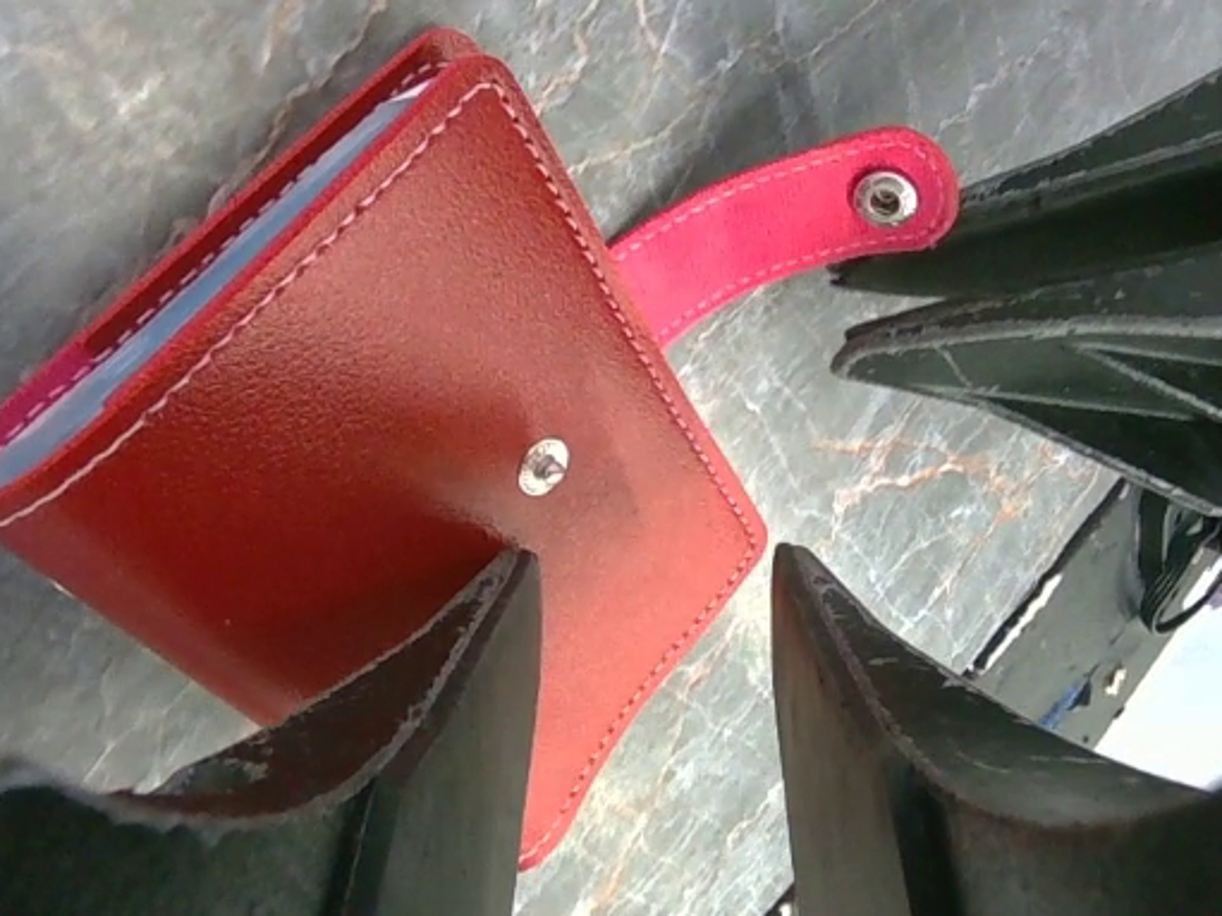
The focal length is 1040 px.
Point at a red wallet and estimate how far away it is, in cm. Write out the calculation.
Position in the image: (369, 400)
Edges: (223, 696), (578, 200)
Span in the image = √((578 − 223)² + (696 − 200)²) = 610 px
True span ≈ 7.3 cm
Depth = focal length × true span / span in the image = 1040 × 7.3 / 610 = 12.4 cm
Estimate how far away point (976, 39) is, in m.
0.21
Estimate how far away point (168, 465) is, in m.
0.10
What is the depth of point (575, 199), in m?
0.13
